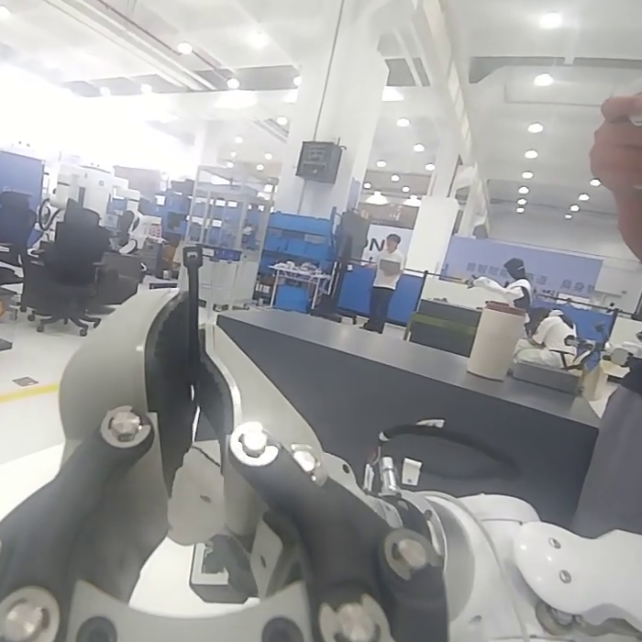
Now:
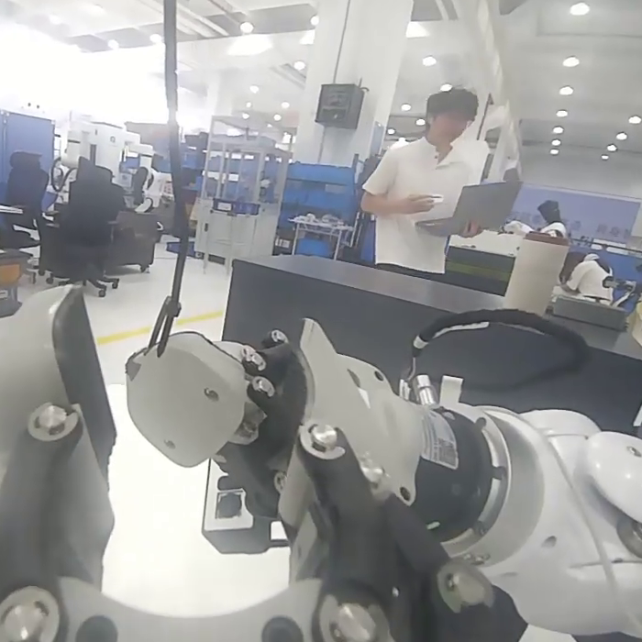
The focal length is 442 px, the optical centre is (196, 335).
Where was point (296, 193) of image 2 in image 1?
[277, 241]
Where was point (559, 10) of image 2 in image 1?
[525, 80]
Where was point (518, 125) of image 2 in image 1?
[486, 184]
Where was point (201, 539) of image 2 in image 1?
[188, 589]
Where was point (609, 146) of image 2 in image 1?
[572, 206]
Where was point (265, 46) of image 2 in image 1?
[250, 101]
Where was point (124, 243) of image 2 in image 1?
[108, 283]
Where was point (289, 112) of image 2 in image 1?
[271, 162]
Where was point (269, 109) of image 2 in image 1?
[252, 159]
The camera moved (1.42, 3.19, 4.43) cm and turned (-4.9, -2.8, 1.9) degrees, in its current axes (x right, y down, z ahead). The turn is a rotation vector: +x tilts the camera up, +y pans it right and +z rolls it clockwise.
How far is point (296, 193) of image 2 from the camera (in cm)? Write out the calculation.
Same point in image 1: (277, 241)
Lens distortion: small
Without the rotation = (277, 241) rotated by (4.9, 2.8, -1.9) degrees = (298, 196)
Parallax in y = 196 − 193 = 3 px, too small to triangulate
Depth by eye ≈ 679.1 cm
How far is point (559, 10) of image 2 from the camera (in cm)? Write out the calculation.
Same point in image 1: (525, 80)
Lens distortion: too large to triangulate
Depth by eye ≈ 666.5 cm
